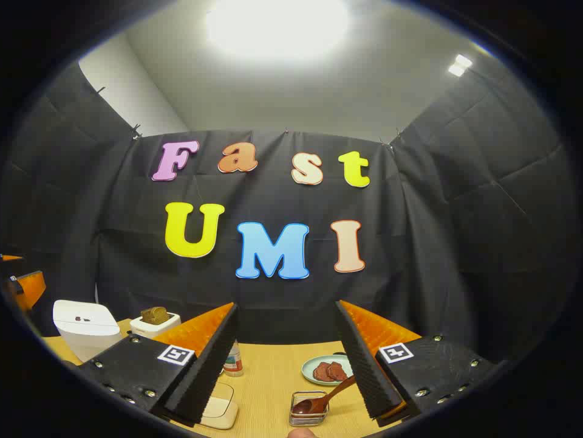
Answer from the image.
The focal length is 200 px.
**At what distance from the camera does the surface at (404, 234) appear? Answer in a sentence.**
From the viewpoint of this photo, the surface at (404, 234) is 36.7 inches away.

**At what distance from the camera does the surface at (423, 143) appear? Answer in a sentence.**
From the viewpoint of this photo, the surface at (423, 143) is 34.7 inches away.

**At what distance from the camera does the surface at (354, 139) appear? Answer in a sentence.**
From the viewpoint of this photo, the surface at (354, 139) is 49.3 inches away.

